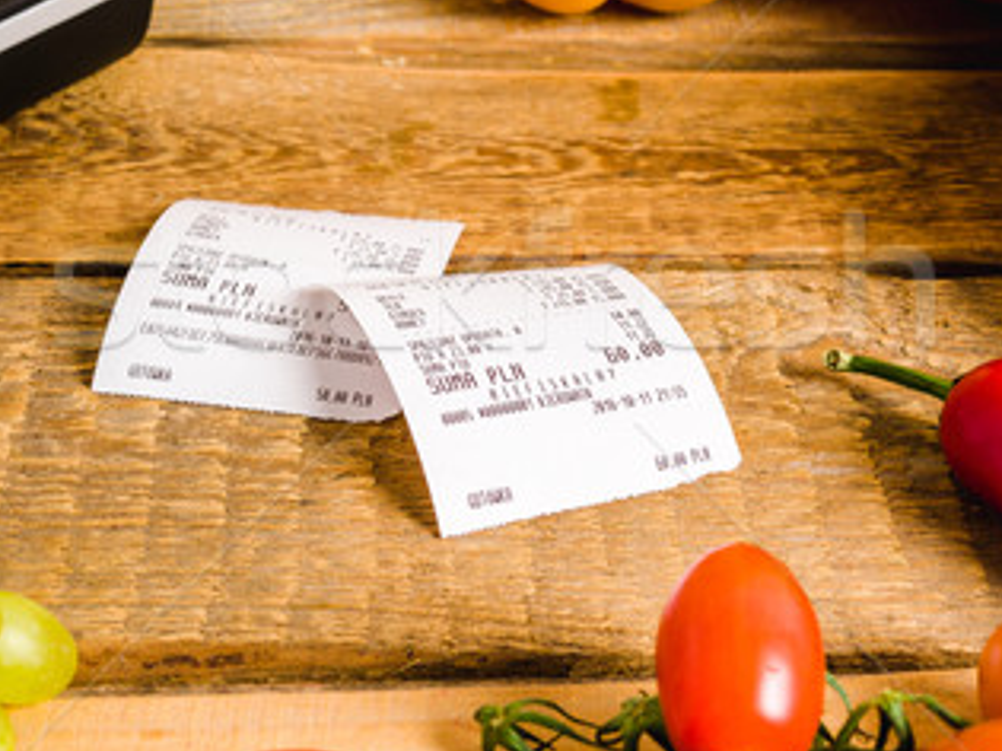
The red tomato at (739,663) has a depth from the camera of 45.7cm.
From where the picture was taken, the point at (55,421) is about 55.5cm away.
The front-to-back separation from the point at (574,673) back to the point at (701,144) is 15.7cm.
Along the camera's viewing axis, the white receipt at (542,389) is 55.8cm out.
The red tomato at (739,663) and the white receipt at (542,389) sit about 11.4cm from each other.
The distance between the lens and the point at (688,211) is 63.2cm.
